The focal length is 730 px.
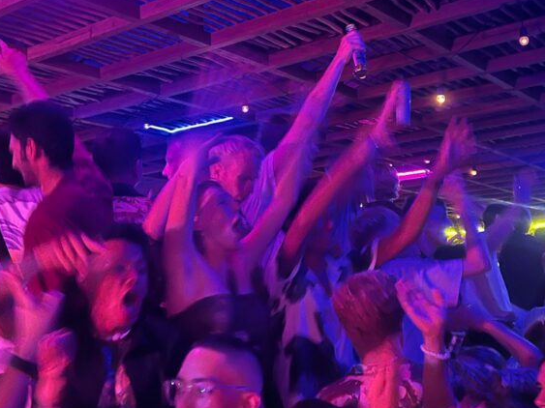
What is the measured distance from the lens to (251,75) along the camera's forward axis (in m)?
7.06

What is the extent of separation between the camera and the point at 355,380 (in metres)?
2.25

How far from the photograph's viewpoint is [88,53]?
6.50 metres

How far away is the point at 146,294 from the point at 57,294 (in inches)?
11.5

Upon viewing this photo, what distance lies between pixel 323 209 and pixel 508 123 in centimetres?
697

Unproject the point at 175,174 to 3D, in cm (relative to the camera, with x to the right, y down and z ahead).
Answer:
(-30, -9, 226)

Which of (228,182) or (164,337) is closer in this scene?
(164,337)

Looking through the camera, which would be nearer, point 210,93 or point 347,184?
point 347,184

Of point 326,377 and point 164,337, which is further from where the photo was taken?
point 326,377

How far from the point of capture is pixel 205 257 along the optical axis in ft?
7.68

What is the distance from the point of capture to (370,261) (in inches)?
119

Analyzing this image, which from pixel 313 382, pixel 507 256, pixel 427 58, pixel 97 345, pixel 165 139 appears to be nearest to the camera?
pixel 97 345

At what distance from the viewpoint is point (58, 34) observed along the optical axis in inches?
236

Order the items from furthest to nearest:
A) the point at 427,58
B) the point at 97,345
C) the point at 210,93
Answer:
the point at 210,93 → the point at 427,58 → the point at 97,345

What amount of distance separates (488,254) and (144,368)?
1.66 m

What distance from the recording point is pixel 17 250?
2.41 metres

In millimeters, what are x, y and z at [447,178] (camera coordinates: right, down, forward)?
(760, -113, 3196)

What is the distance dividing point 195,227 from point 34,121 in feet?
1.97

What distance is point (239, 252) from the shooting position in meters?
2.38

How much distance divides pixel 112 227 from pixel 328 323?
0.92 meters

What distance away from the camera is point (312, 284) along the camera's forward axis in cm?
265

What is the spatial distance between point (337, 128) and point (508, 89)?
88.2 inches

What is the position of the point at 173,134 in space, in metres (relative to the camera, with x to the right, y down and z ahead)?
(-1.27, -0.89, 9.34)
